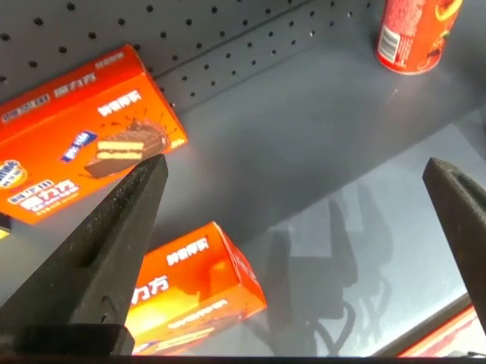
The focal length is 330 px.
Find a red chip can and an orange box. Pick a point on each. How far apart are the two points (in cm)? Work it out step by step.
Red chip can: at (418, 20), depth ≈ 29.7 cm
Orange box: at (59, 142), depth ≈ 27.3 cm
Gap across the image ≈ 33.0 cm
Depth gap = 29.7 − 27.3 = 2.4 cm
Distance = √(gap across the image² + depth gap²) = √(33.0² + 2.4²) = 33.1 cm
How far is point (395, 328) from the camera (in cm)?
24.2
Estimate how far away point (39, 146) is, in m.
0.267
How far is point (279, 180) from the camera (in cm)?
31.0
